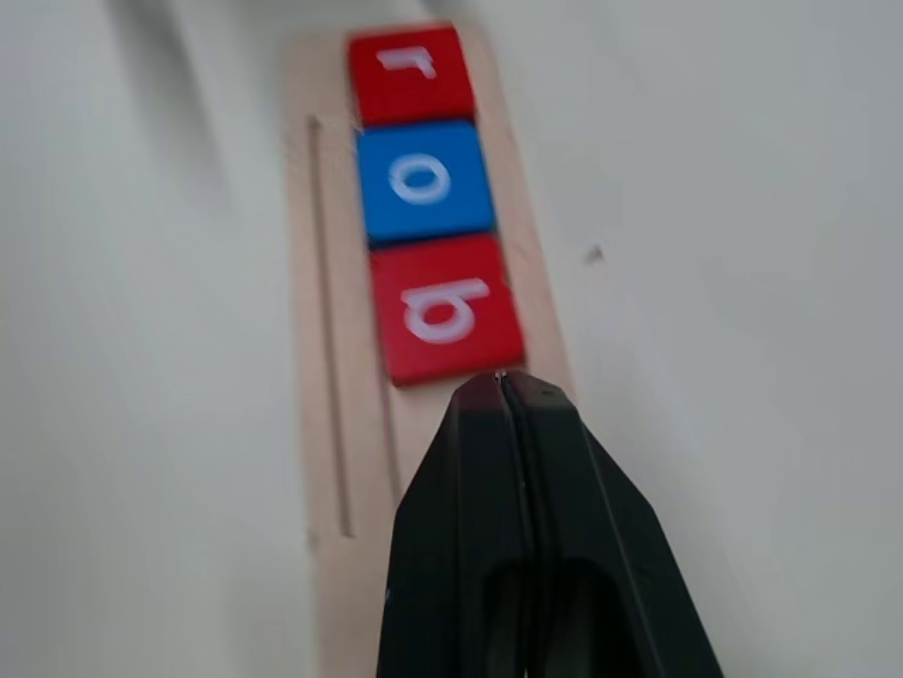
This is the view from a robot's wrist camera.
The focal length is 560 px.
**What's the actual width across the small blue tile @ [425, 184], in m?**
0.034 meters

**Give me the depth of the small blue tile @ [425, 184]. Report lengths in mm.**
148 millimeters

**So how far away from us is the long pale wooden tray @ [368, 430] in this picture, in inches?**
5.3 inches

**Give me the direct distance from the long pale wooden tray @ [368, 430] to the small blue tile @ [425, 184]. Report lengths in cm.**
6.6 centimeters

